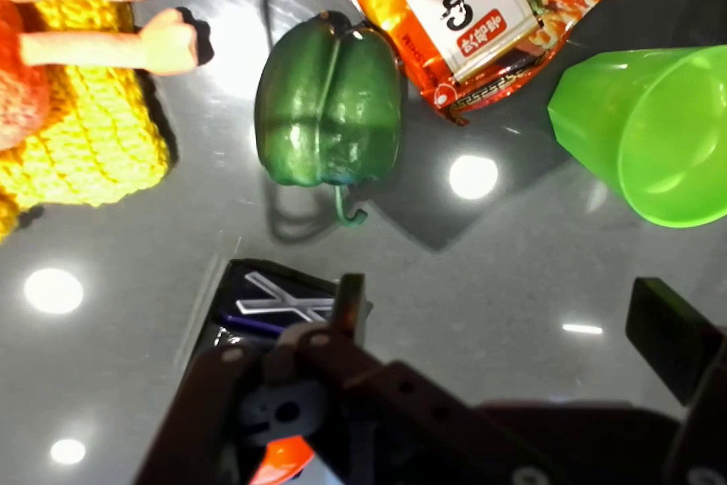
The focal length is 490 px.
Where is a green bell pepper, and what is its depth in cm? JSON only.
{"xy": [329, 96], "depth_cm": 23.7}
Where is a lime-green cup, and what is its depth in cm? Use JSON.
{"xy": [670, 116], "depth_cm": 28.0}
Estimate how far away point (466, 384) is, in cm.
42.3
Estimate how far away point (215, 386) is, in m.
0.096
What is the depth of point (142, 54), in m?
0.265
